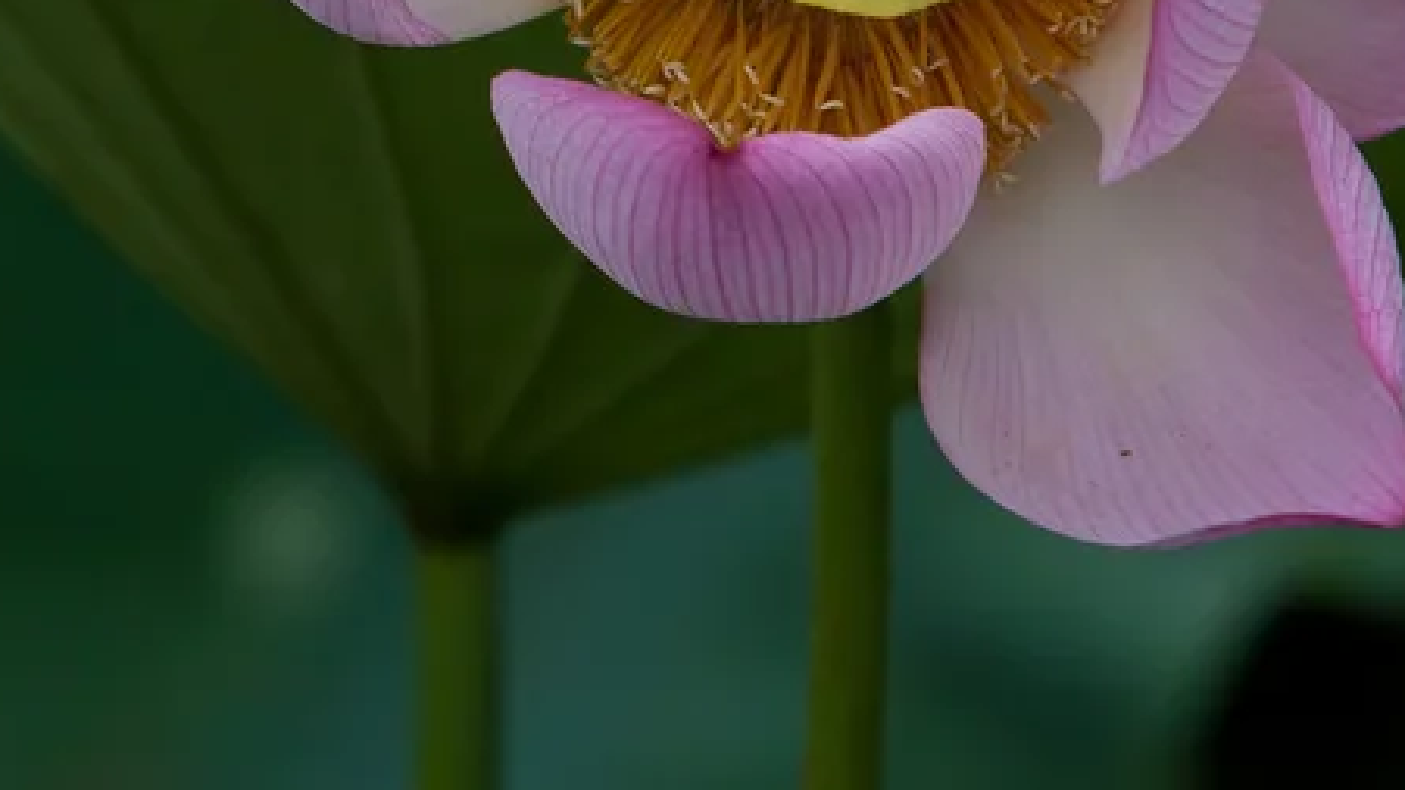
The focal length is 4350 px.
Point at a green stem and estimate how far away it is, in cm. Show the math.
Location: (457, 666)
Edges: (454, 544), (457, 788)
Size in pixels = √((457 - 454)² + (788 - 544)²) = 244 px
Real size ≈ 3.8 cm
Depth = focal length · real size / size in pixels = 4350 · 3.8 / 244 = 67.7 cm
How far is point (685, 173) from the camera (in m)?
0.482
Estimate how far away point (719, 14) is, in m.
0.543
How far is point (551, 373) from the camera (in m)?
0.645
